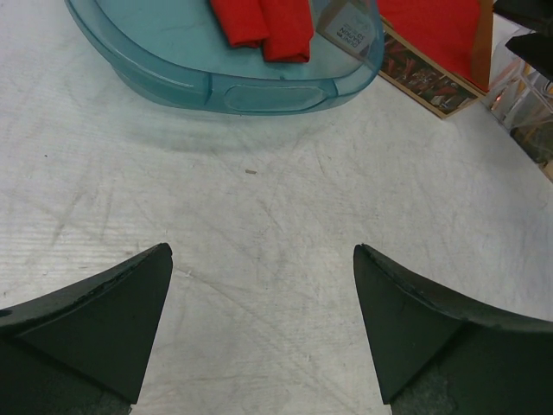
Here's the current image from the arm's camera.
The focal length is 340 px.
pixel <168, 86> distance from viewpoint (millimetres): 201
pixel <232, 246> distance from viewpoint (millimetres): 285
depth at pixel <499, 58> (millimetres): 525
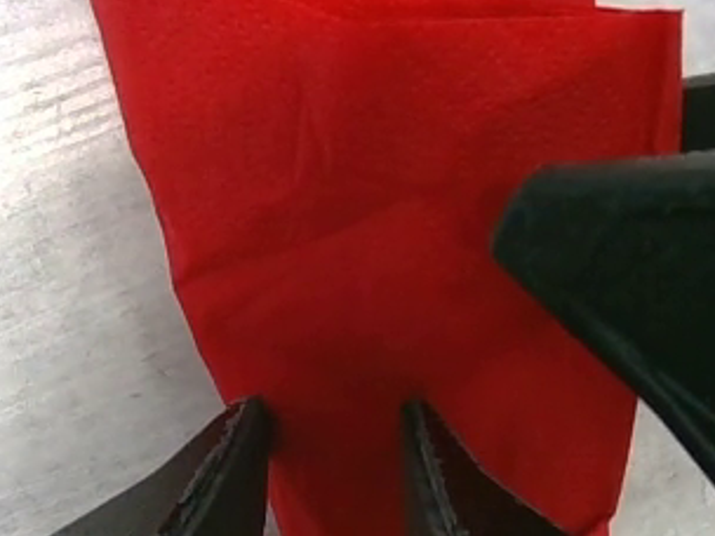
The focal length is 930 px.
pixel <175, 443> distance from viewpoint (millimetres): 163
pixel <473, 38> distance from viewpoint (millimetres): 118
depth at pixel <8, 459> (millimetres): 156
